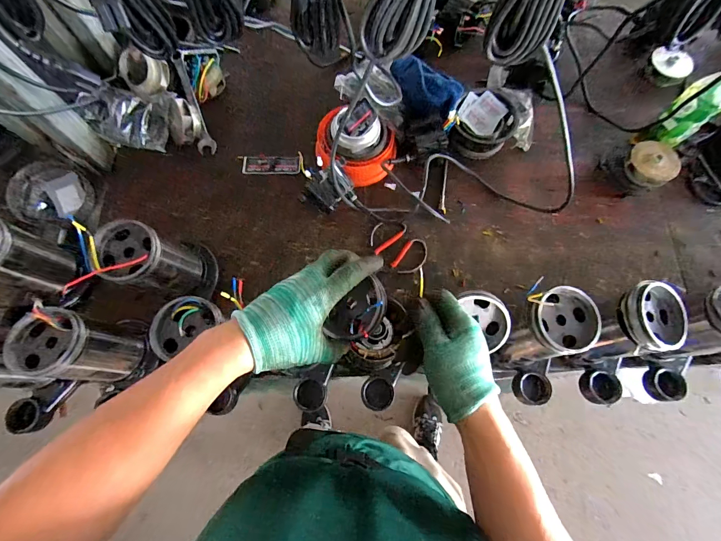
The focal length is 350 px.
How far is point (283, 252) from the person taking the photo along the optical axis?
69.0 centimetres

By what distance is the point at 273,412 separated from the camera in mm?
1333

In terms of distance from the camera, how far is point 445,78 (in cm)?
68.1

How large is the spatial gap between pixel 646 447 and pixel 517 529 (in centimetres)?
140.0

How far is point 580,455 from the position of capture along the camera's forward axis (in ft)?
4.244

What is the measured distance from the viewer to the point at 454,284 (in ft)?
2.223

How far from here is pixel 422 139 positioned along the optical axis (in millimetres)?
687

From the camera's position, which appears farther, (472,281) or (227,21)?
(472,281)

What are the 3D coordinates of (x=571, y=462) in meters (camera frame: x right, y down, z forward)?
(0.789, 0.717, 1.301)

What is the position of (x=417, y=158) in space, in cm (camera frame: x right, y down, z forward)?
(11.8, -23.2, 72.7)

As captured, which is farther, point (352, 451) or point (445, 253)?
point (445, 253)

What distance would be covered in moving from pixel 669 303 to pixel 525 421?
3.454 feet

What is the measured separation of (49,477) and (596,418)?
1.578m

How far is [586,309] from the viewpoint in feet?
1.582

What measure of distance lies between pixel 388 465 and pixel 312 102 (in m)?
0.761

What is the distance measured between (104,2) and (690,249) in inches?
38.79

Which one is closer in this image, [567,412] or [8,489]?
[8,489]

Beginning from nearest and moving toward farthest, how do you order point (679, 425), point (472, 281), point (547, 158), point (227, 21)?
point (227, 21)
point (472, 281)
point (547, 158)
point (679, 425)

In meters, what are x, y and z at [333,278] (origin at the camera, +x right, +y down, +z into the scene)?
(-0.028, 0.008, 0.371)

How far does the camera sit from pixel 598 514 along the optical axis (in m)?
1.253

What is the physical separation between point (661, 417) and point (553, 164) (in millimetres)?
1182

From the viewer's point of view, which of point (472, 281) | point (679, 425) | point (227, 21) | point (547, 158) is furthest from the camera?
point (679, 425)

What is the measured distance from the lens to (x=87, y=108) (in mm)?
702
